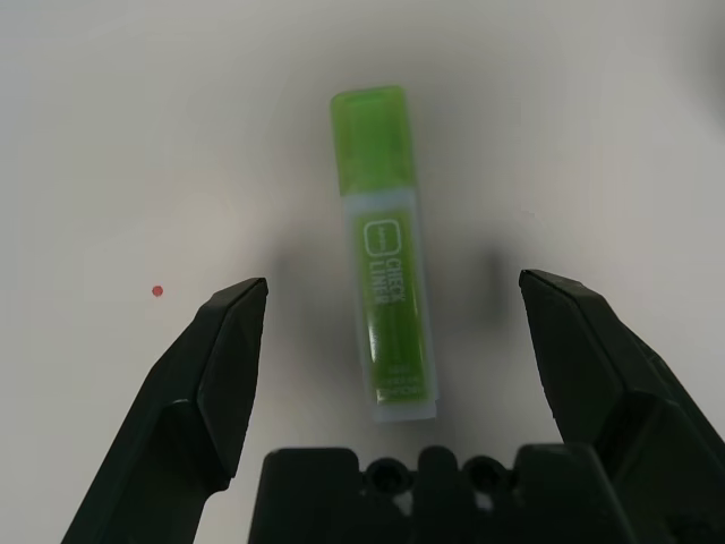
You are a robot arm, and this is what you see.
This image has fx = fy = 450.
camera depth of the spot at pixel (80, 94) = 16.5 cm
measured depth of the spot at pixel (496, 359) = 15.0 cm
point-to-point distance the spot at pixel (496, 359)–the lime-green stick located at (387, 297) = 4.3 cm
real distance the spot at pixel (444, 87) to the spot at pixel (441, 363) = 9.2 cm
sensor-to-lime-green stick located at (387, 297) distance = 14.2 cm
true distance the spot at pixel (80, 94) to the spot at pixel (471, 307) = 16.2 cm
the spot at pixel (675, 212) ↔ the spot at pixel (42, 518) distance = 25.3 cm
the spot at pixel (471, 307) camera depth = 15.0 cm
